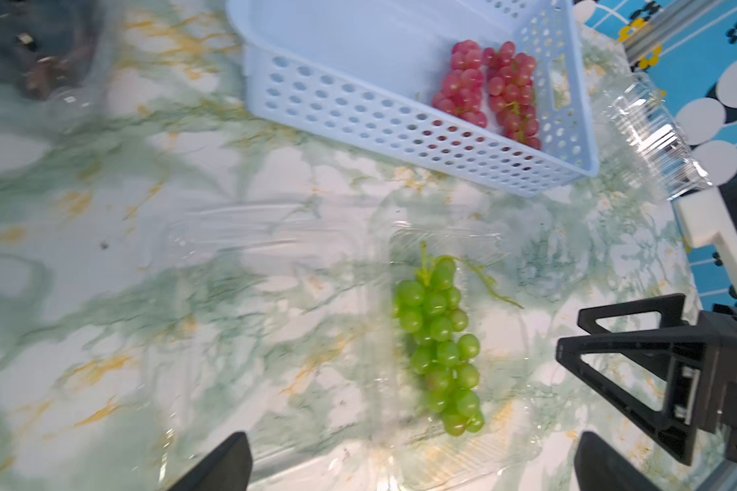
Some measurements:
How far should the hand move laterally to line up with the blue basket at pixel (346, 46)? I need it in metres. left: 0.058 metres
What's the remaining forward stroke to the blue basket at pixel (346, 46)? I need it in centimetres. 31.1 centimetres
